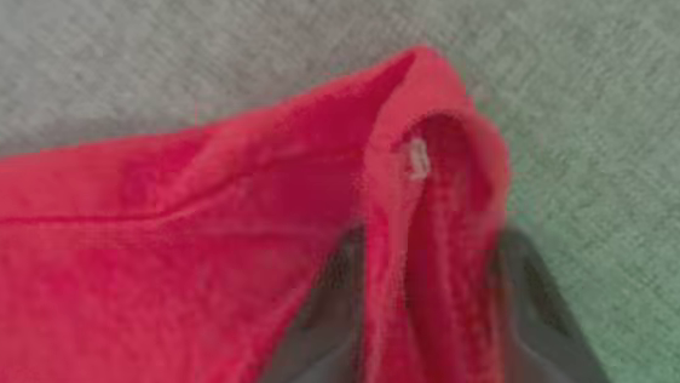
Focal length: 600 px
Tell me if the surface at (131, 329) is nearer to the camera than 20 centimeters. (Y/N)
Y.
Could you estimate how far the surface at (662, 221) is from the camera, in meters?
0.080
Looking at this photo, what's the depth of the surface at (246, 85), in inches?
3.3
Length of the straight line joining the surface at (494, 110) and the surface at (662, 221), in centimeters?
2.9
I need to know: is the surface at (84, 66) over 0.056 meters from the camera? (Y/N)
Y.
